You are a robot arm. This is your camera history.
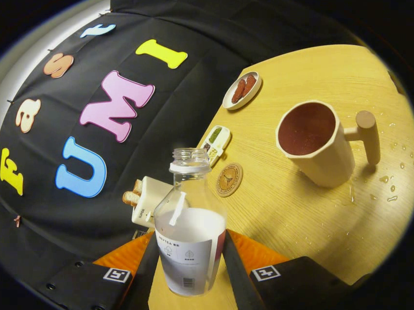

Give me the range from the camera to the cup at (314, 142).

~18.2 centimeters

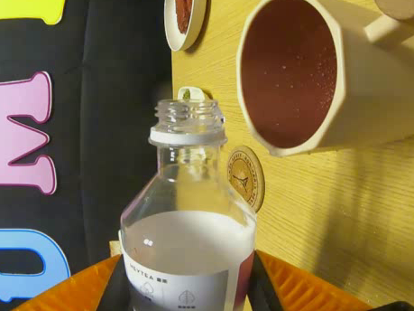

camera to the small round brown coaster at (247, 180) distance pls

~35.0 centimeters

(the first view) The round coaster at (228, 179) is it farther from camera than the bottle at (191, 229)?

Yes

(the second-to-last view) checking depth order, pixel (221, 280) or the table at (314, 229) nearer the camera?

The table at (314, 229)

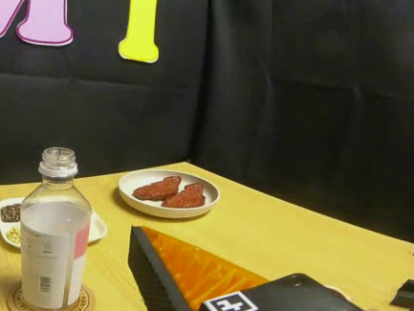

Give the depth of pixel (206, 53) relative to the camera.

~115.1 centimeters

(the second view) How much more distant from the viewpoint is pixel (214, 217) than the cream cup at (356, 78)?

~2.7 centimeters

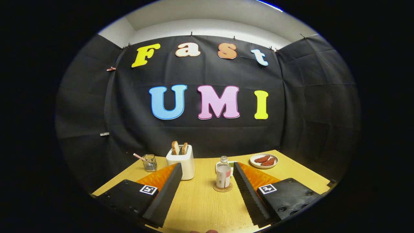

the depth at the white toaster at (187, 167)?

~43.4 centimeters

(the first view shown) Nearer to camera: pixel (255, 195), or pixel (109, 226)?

Pixel (255, 195)

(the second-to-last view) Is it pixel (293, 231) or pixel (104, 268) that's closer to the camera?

Pixel (104, 268)

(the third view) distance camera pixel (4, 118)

~54.9 centimeters

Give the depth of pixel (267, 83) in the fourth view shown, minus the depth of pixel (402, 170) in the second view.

74.2 centimeters

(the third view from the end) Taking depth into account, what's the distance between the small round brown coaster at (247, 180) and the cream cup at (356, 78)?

~26.9 centimeters

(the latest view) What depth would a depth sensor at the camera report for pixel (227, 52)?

~82.6 centimeters

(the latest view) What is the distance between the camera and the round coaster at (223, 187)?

~36.4 centimeters

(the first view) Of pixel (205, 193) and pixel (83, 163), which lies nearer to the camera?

Pixel (205, 193)

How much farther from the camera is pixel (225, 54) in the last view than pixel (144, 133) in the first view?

11.6 centimeters

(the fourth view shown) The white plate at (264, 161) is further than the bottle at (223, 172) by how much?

~23.0 centimeters

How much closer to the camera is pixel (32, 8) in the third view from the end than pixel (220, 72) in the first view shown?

16.9 centimeters

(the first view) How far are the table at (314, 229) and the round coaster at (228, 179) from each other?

~23.3 centimeters

